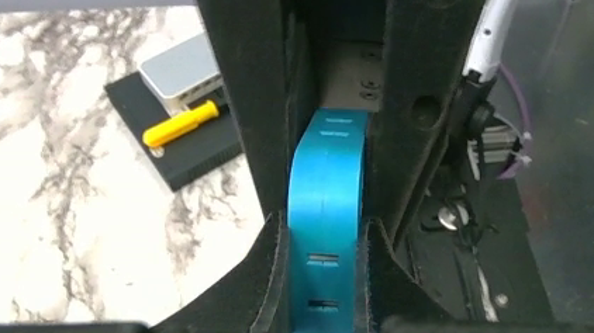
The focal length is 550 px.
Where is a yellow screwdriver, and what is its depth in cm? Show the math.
Location: (176, 127)
Edges: (145, 143), (217, 107)
Size in pixels = sqrt((217 - 145)^2 + (143 - 107)^2) = 80 px
Real size: about 8.4 cm
Depth = focal length * real size / size in pixels = 550 * 8.4 / 80 = 57.8 cm
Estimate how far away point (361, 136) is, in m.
0.14
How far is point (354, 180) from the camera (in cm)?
13.1
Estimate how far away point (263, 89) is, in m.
0.14
